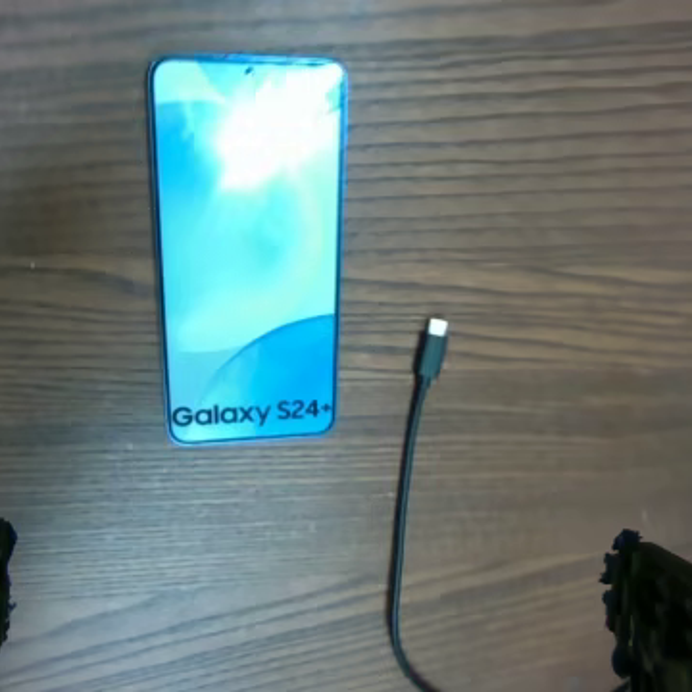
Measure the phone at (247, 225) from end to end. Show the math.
Physical size ≈ 15.7 cm
Edge pixels: (247, 56), (247, 439)
Size in the image = 439 - 56 = 383 px
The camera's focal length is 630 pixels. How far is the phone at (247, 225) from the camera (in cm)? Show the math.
Depth = focal length * physical size / size in the image = 630 * 15.7 / 383 = 25.8 cm
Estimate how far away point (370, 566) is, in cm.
32.7
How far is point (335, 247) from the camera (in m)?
0.263
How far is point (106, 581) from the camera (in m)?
0.296
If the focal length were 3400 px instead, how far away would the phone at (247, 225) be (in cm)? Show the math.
Depth = focal length * physical size / size in the image = 3400 * 15.7 / 383 = 139.4 cm
